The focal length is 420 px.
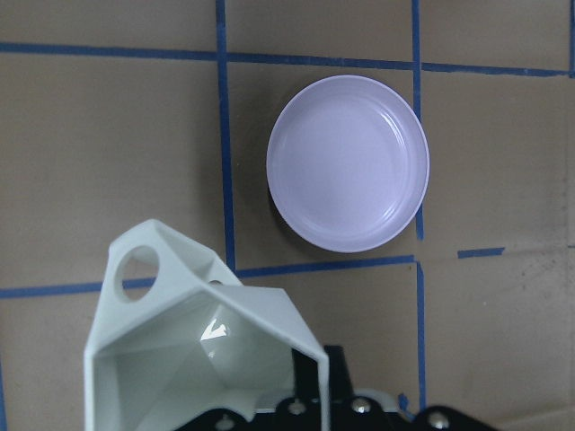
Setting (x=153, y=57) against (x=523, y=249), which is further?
(x=523, y=249)

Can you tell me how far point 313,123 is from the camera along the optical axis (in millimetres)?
477

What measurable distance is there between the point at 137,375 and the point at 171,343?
2.1cm

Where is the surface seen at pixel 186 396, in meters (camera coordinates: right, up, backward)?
(-0.046, -0.080, -0.182)

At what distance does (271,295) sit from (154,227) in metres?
0.060

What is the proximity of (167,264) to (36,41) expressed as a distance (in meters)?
0.376

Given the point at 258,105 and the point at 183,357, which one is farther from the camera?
the point at 258,105

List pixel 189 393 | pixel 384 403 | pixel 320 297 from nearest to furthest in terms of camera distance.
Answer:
pixel 384 403, pixel 189 393, pixel 320 297

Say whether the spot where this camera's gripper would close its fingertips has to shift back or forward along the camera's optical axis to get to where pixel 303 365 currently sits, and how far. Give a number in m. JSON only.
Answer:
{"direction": "back", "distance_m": 0.020}

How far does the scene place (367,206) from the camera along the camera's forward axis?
50.0 centimetres

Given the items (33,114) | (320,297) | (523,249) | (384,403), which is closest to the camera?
(384,403)

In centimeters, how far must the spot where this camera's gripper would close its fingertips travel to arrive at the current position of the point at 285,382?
3.1

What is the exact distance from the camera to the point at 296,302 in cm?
49.1

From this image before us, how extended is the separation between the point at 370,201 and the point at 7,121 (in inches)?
15.54

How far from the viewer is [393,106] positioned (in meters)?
0.486

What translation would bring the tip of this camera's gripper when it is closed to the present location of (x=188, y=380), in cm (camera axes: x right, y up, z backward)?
(-5.8, -1.6, -2.7)

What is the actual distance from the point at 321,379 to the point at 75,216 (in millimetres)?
381

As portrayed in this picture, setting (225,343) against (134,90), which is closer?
(225,343)

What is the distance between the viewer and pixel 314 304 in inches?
19.52

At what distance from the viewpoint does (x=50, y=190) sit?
16.67 inches

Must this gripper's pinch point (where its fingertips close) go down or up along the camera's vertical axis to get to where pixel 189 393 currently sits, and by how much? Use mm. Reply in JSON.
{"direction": "down", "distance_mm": 21}

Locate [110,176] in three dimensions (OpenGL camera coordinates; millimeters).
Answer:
(-189, 40, -436)

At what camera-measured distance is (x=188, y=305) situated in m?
0.161

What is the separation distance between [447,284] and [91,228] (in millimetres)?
431

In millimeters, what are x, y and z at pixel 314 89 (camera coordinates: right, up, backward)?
(25, 139, -462)

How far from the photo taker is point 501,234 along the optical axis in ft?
1.810

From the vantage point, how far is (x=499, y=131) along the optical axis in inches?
21.34
